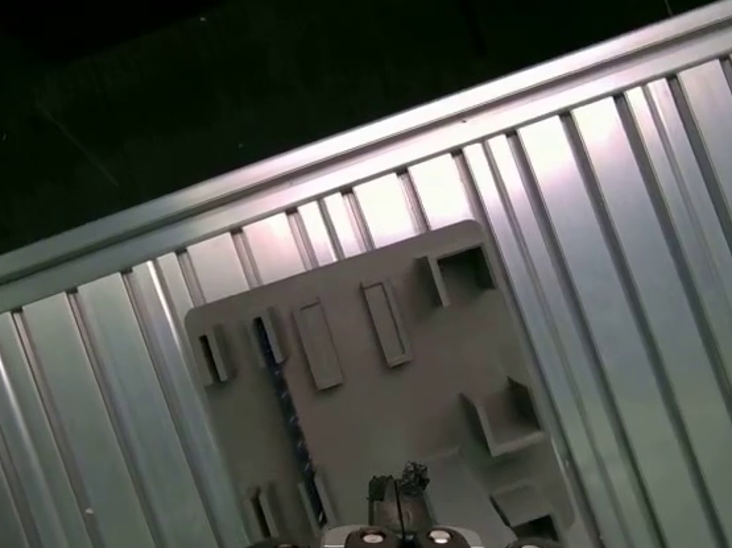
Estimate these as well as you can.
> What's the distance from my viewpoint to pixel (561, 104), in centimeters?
35.9 cm.
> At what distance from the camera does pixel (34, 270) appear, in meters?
0.349 m.
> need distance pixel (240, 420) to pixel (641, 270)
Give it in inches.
11.4 in.
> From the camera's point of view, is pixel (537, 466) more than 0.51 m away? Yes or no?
No.
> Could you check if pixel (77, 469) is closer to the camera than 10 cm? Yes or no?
No.
